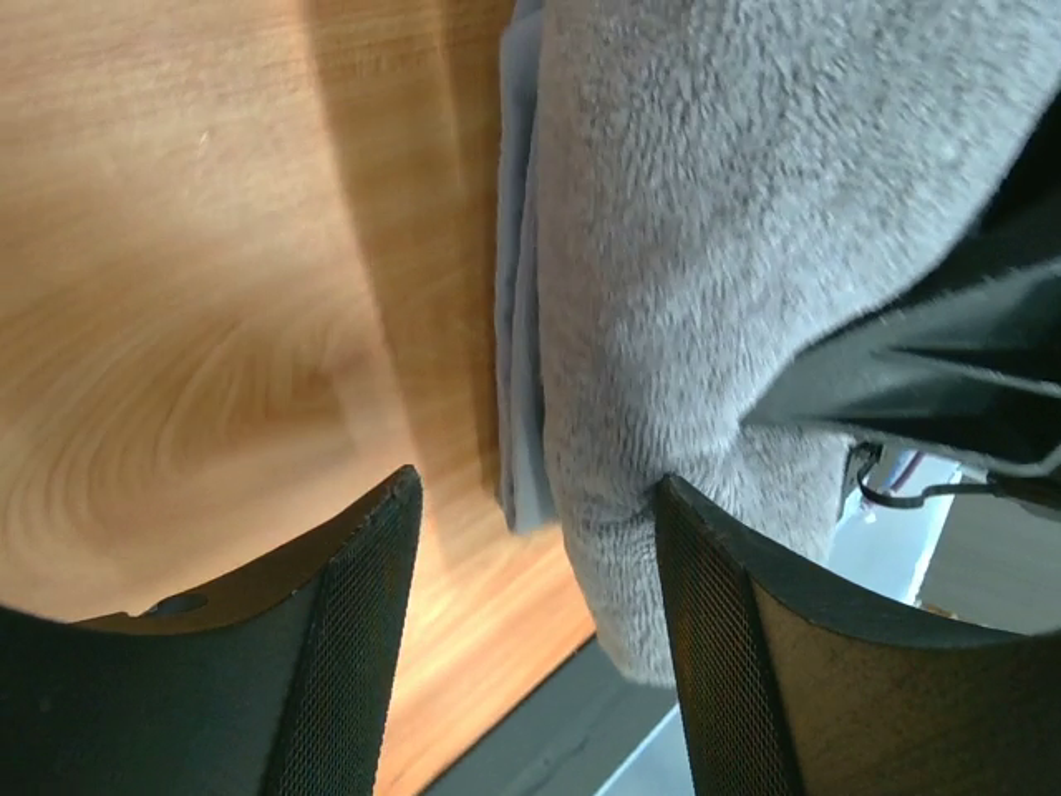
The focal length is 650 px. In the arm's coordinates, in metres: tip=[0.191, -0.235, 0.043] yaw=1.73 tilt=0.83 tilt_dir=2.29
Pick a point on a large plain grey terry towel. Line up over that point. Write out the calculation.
Large plain grey terry towel: at (760, 165)
Where the gripper would land: (440, 431)
Error right in the image ≈ 0.023 m
Error up in the image ≈ 0.072 m
Image right, in the arm's axes = (cos(yaw), sin(yaw)) = (cos(1.73), sin(1.73)) = (-0.159, 0.987)
Image up, in the arm's axes = (-sin(yaw), cos(yaw)) = (-0.987, -0.159)
Move = error right × image right + error up × image up = 0.023 × (-0.159, 0.987) + 0.072 × (-0.987, -0.159) = (-0.075, 0.011) m
New position = tip + move = (0.191, -0.235) + (-0.075, 0.011) = (0.116, -0.224) m
Length of the move = √((-0.075)² + 0.011²) = 0.076 m
Lined up already (within 0.02 m)? 0.076 ≥ 0.02, so no
